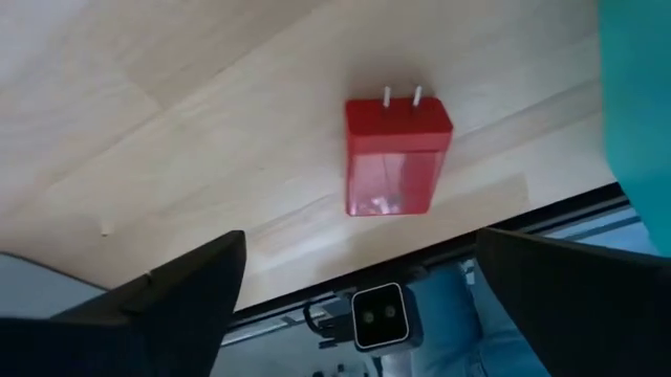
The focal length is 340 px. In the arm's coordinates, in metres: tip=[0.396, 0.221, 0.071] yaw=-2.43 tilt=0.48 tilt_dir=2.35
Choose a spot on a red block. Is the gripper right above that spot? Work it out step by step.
Red block: at (399, 134)
Where the gripper would land: (355, 137)
Gap right in the picture ~ 0.018 m
Gap up in the picture ~ 0.003 m
Picture right, in the arm's axes = (cos(yaw), sin(yaw)) = (cos(-2.43), sin(-2.43)) = (-0.757, -0.653)
Picture up, in the arm's axes = (-sin(yaw), cos(yaw)) = (0.653, -0.757)
Move = gap right * picture right + gap up * picture up = 0.018 * (-0.757, -0.653) + 0.003 * (0.653, -0.757) = (-0.012, -0.014) m
Target = tip + move = (0.396, 0.221) + (-0.012, -0.014) = (0.384, 0.207) m
Distance to move = sqrt((-0.012)**2 + (-0.014)**2) = 0.018 m
Lined up (within 0.02 m)? 0.018 < 0.02, so yes
